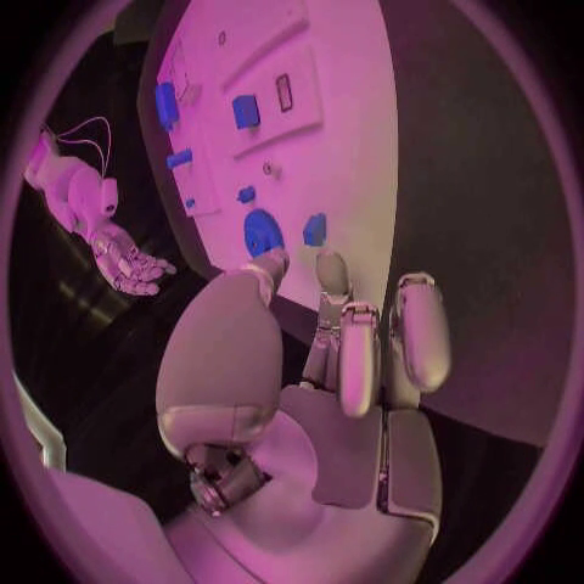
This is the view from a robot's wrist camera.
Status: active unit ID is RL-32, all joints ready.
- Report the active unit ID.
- The active unit ID is RL-32.
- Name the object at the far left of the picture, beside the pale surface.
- A robot arm with a hand
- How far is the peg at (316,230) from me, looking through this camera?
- 13.0 cm
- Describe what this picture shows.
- A robotic hand reaches toward a pale surface holding several blue pieces, with another robot arm off to the left, all under a pinkish tint.
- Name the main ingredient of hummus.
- Chickpeas
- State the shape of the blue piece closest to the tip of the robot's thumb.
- Round, like a disc
